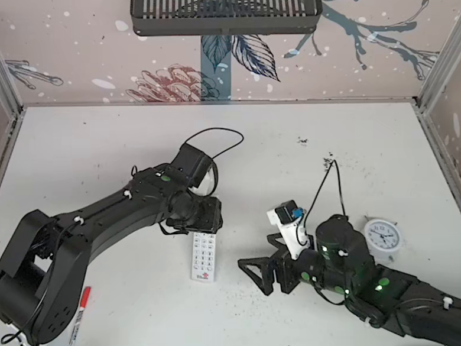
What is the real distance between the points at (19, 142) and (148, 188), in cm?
68.3
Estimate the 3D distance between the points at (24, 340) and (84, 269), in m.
0.118
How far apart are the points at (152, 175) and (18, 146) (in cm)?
64.5
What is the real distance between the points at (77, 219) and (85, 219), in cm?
1.0
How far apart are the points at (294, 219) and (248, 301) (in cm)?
25.8
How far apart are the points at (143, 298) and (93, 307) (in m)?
0.104
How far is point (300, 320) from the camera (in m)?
0.852
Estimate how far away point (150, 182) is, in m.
0.668
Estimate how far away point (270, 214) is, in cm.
74.7
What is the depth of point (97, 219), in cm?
54.4
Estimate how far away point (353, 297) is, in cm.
63.5
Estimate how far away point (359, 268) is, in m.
0.636
